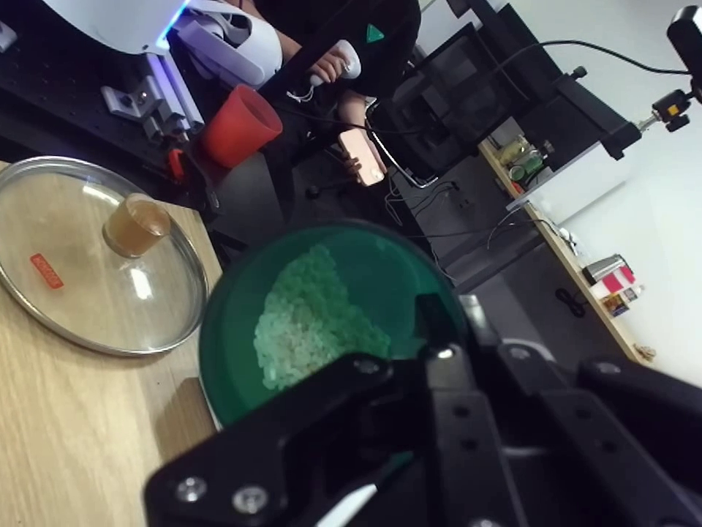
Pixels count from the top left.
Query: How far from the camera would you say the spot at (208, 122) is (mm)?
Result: 683 millimeters
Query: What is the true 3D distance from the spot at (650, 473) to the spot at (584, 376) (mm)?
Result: 42 millimeters
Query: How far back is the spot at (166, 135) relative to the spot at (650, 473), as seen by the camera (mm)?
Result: 480 millimeters
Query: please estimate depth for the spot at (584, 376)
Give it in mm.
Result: 119 millimeters
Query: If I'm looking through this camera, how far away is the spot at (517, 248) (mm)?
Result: 3415 millimeters
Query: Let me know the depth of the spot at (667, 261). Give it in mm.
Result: 3071 millimeters
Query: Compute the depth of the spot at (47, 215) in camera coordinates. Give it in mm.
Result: 383 millimeters
